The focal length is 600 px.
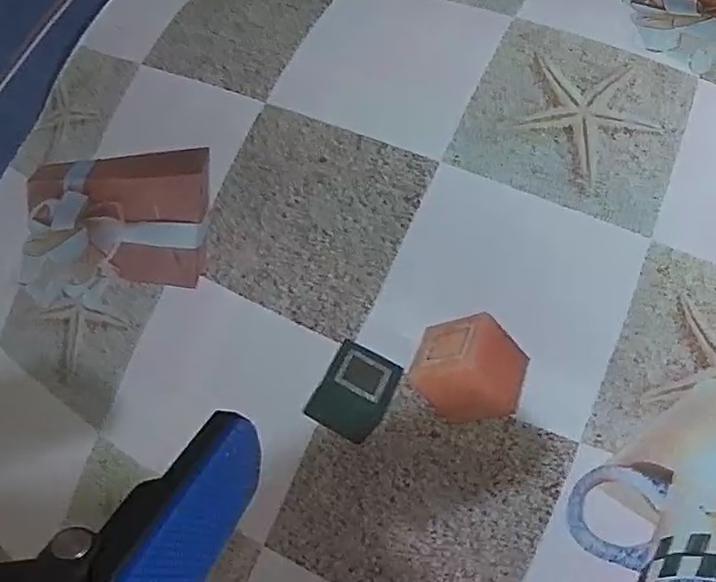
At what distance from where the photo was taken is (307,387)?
0.548 ft

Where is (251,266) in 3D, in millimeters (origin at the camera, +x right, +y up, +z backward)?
(-33, 7, -183)

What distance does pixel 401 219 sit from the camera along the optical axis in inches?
6.88

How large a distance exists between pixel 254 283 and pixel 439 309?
57mm

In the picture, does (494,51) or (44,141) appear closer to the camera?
(494,51)

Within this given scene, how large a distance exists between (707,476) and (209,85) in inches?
8.14

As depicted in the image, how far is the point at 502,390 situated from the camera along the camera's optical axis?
0.503ft

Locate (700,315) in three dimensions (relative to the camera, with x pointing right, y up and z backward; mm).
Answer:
(93, -8, -144)

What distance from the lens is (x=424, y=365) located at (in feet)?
0.53

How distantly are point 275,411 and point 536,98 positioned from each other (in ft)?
0.41

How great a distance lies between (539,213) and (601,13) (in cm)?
8.5

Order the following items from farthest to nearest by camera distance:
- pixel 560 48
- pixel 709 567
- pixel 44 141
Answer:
pixel 44 141 → pixel 560 48 → pixel 709 567

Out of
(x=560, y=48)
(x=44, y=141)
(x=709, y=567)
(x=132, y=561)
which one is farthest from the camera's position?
(x=44, y=141)

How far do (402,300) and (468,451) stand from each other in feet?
0.15

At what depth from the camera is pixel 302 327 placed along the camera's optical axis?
173 mm

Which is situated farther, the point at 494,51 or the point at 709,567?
the point at 494,51

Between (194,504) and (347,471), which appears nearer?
(194,504)

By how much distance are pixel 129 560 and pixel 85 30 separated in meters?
0.26

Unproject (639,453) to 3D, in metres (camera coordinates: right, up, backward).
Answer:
(0.071, -0.044, -0.139)

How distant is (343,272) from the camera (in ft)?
0.57

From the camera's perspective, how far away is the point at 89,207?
0.21 meters

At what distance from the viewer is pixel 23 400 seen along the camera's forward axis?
0.627ft

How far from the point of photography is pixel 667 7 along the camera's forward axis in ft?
0.58
